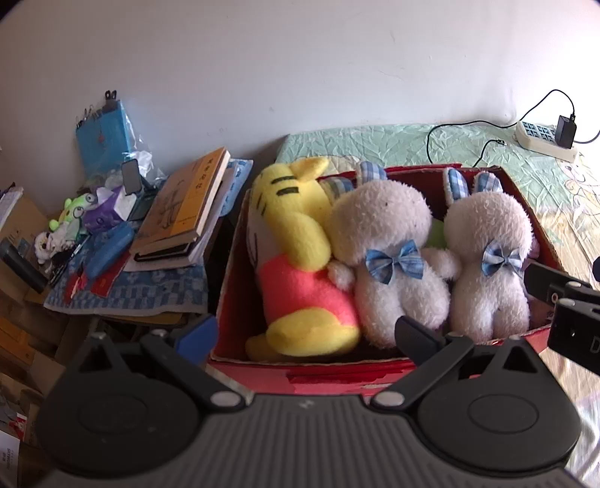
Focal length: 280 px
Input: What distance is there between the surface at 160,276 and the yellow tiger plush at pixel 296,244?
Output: 14.2 inches
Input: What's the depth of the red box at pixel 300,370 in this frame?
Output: 6.6 inches
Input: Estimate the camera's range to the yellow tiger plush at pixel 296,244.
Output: 7.1 inches
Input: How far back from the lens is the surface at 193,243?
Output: 17.2 inches
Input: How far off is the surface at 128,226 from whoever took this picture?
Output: 21.5 inches
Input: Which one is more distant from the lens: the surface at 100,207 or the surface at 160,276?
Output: The surface at 100,207
